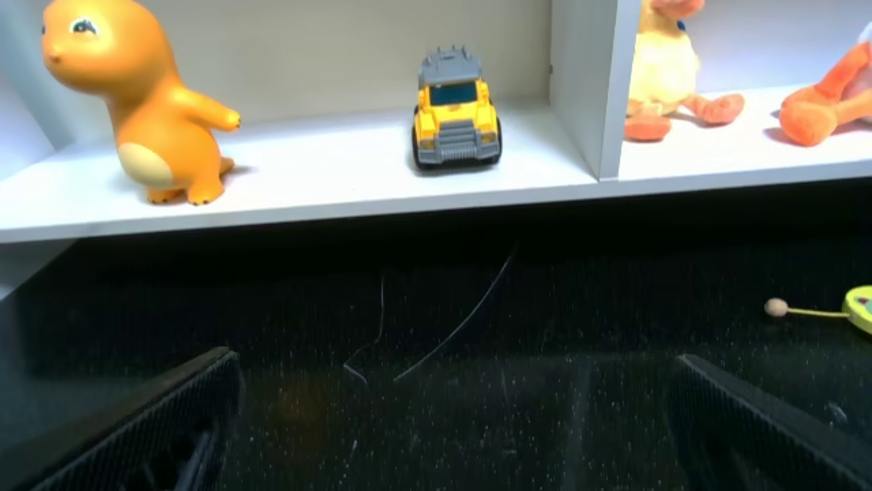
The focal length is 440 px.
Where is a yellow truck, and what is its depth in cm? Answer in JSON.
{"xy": [458, 130], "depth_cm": 29.6}
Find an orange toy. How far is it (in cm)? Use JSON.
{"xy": [106, 49], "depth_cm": 25.5}
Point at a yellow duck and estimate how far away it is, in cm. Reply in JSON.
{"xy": [664, 59], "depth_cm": 33.3}
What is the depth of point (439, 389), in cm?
28.2
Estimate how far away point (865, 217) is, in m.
0.39
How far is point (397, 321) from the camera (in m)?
0.34
